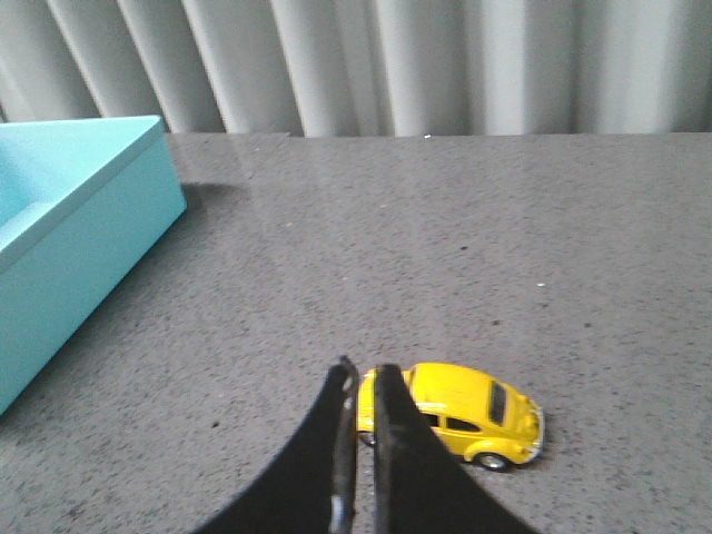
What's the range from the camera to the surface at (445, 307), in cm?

approximately 40.4 cm

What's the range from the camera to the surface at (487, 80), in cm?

approximately 60.4 cm

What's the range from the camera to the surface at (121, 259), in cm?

approximately 49.8 cm

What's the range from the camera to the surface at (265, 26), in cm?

approximately 64.7 cm

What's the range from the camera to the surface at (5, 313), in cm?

approximately 39.0 cm

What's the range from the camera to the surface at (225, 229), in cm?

approximately 54.5 cm

